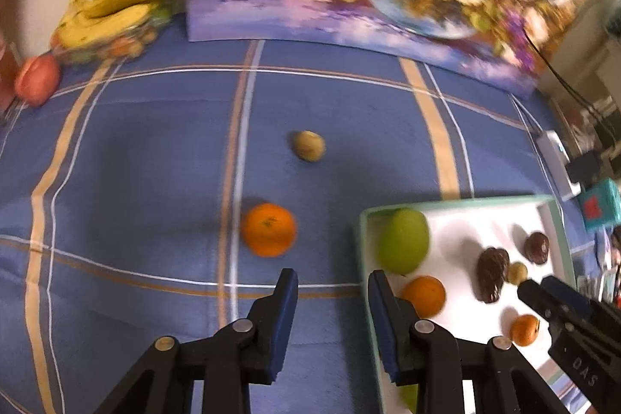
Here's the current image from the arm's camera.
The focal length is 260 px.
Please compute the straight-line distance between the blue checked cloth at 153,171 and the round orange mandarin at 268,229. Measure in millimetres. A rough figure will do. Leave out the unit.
125
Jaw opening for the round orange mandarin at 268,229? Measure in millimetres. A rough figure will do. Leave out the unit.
38
